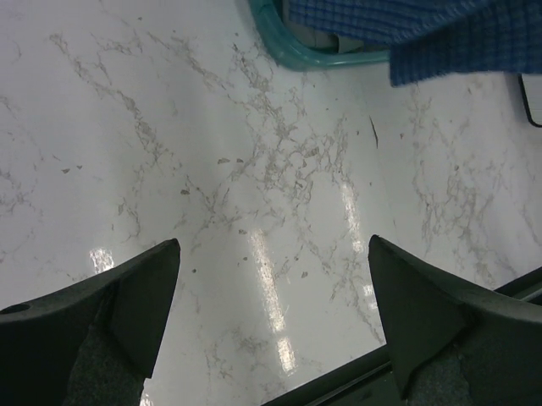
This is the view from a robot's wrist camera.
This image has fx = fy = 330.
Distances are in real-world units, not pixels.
The distance from the spot at (157, 251) to the spot at (300, 245) is 13.2 in.
The distance from the spot at (25, 86) to the spot at (446, 140) is 23.5 in.
The distance from the spot at (284, 337) to the spot at (445, 333) is 14.9 in.
